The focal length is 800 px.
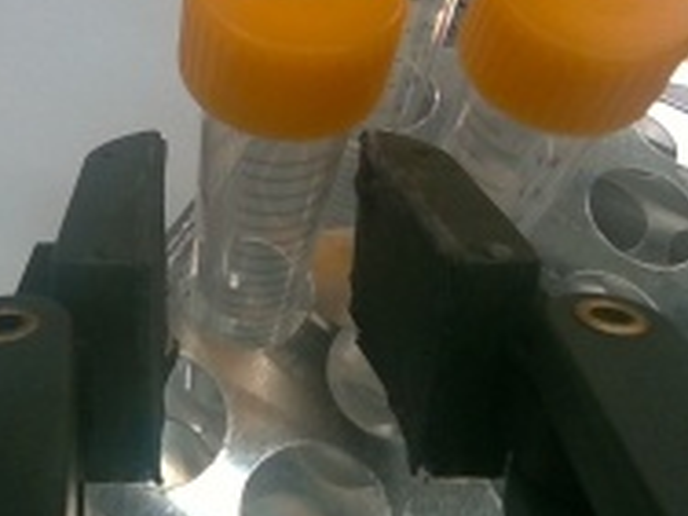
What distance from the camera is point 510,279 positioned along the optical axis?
7.6 centimetres

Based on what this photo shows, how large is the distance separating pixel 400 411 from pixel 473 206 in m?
0.02

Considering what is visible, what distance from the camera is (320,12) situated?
0.07 meters

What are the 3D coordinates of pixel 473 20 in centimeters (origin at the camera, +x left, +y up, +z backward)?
(-1.3, 2.4, -8.2)

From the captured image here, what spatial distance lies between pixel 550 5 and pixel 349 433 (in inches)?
2.36

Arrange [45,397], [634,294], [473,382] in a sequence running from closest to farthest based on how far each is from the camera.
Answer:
1. [45,397]
2. [473,382]
3. [634,294]

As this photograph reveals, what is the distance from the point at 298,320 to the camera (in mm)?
115

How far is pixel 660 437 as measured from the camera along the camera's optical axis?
6.3 cm

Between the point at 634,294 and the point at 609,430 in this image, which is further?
the point at 634,294

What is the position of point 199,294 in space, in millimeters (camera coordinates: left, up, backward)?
(21, -5, -112)

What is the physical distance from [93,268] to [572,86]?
48 millimetres

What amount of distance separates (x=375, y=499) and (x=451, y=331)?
38 mm

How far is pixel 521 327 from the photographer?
7.9 centimetres

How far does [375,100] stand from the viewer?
0.256 feet

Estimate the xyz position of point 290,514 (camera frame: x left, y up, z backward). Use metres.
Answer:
(0.007, -0.032, -0.103)

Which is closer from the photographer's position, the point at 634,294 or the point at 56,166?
the point at 634,294

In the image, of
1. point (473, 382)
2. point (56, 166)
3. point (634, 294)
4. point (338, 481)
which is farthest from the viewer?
point (56, 166)

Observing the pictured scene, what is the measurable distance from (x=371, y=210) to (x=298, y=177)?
0.01 meters

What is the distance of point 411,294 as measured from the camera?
0.272 ft

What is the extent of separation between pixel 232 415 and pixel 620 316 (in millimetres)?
52

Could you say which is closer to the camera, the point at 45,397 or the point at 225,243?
the point at 45,397

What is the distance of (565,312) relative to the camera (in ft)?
0.25

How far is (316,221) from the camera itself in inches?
3.33
